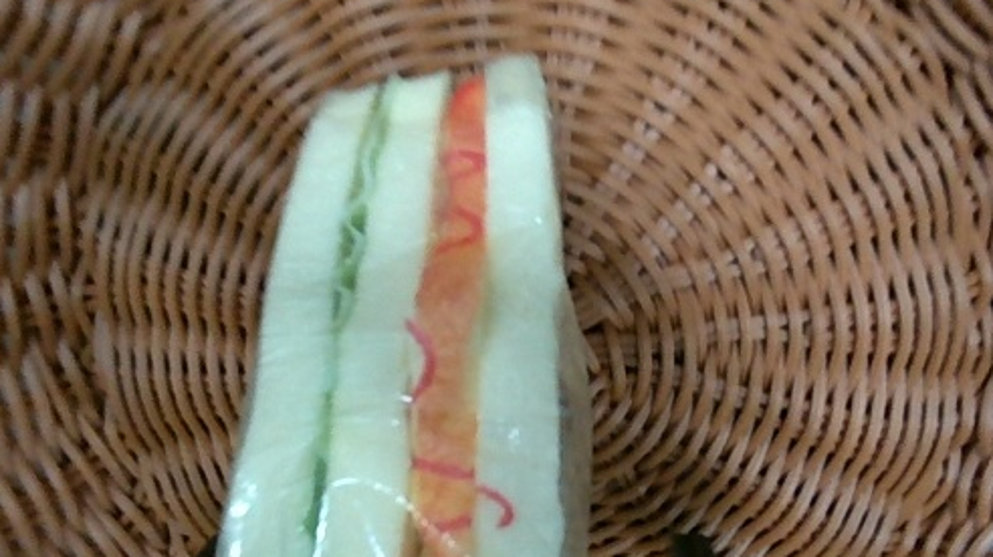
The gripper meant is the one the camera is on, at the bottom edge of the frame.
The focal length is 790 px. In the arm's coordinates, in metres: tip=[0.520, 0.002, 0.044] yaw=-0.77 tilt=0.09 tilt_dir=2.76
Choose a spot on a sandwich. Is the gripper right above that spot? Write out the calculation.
Sandwich: at (410, 475)
Spot straight below the gripper: (486, 490)
Gap right in the image ≈ 0.001 m
Gap up in the image ≈ 0.040 m
Image right, in the arm's axes = (cos(yaw), sin(yaw)) = (cos(-0.77), sin(-0.77)) = (0.718, -0.696)
Image up, in the arm's axes = (-sin(yaw), cos(yaw)) = (0.696, 0.718)
Move = gap right * image right + gap up * image up = 0.001 * (0.718, -0.696) + 0.040 * (0.696, 0.718) = (0.029, 0.028) m
Target = tip + move = (0.520, 0.002) + (0.029, 0.028) = (0.549, 0.030) m
Distance to move = sqrt(0.029^2 + 0.028^2) = 0.040 m
Lined up (within 0.02 m)? 0.040 >= 0.02, so no
